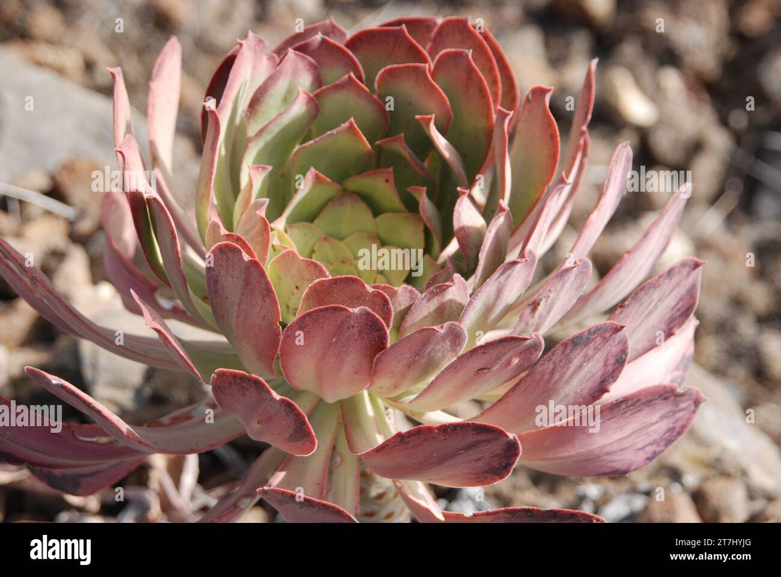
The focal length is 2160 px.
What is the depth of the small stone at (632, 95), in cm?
83.2
